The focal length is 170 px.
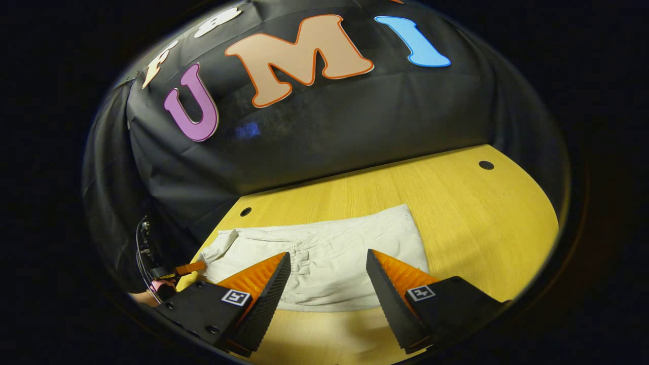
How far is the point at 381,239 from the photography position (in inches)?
10.77

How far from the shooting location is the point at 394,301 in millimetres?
67

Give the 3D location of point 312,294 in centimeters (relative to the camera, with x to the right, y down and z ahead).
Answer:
(-1.9, 19.8, 21.0)

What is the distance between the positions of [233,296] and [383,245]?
0.26 meters

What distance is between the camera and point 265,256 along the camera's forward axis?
329 mm

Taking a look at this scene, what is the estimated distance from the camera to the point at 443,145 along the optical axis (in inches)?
17.16

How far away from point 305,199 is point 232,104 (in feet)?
1.38

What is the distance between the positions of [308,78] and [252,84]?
16.3 cm

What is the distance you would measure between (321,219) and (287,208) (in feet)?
0.48

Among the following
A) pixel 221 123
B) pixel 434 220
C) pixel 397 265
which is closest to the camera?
pixel 397 265

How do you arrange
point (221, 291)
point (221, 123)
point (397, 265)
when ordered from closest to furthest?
point (221, 291)
point (397, 265)
point (221, 123)

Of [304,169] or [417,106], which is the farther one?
[304,169]

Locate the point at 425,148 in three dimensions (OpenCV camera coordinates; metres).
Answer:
(0.337, -0.144, 0.455)

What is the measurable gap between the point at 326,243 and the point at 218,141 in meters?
0.50

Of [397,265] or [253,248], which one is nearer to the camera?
[397,265]

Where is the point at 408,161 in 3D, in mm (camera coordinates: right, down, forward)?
(292, -98, 505)

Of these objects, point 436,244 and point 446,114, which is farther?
point 446,114

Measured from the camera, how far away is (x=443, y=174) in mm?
384

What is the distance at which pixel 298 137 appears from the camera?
467mm

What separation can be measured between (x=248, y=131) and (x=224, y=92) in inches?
6.82

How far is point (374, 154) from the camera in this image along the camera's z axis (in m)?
0.49

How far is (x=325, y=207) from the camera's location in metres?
0.46

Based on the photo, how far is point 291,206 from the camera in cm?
51.6
